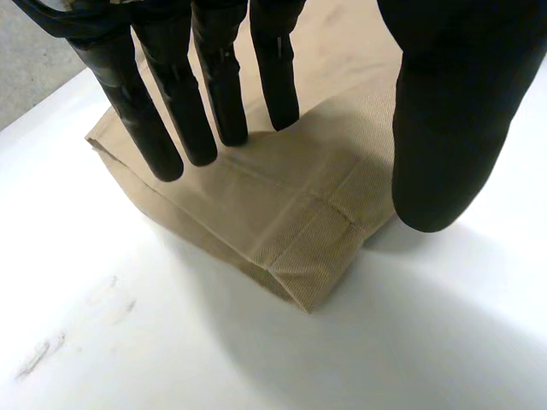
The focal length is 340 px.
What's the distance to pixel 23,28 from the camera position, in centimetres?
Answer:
53.4 centimetres
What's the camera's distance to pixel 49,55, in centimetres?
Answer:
56.5 centimetres
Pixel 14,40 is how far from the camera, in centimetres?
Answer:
53.3 centimetres
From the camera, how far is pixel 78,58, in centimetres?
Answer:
59.2 centimetres
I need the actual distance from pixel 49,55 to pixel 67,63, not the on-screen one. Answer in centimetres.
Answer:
2.9 centimetres
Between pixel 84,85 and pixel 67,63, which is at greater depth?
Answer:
pixel 67,63
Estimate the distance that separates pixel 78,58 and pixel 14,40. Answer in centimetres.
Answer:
8.9 centimetres
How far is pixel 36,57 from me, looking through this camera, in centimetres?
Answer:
55.6 centimetres
